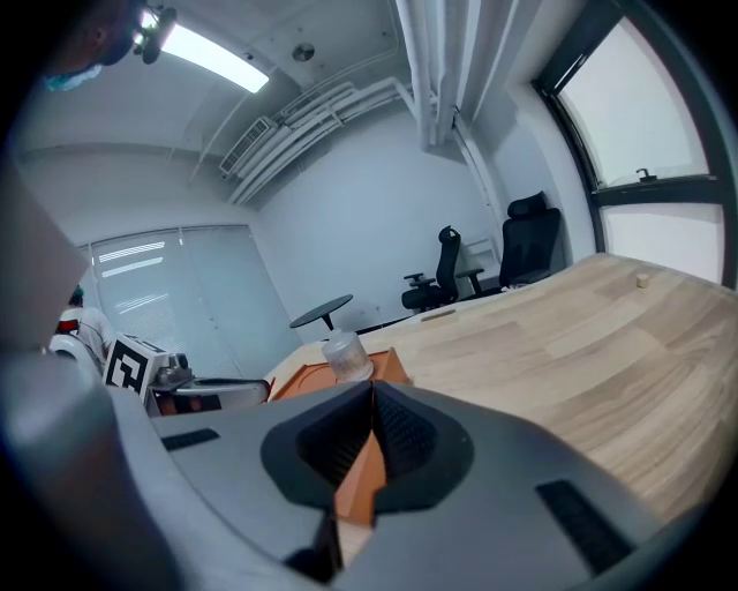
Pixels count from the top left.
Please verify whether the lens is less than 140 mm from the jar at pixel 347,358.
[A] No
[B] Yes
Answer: A
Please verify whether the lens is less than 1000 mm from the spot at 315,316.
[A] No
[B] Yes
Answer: A
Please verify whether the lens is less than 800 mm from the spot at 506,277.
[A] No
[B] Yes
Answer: A
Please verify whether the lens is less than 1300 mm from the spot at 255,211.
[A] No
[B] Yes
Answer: A
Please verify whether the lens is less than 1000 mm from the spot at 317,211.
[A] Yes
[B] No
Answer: B
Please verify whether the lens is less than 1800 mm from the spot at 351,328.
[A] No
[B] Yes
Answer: A
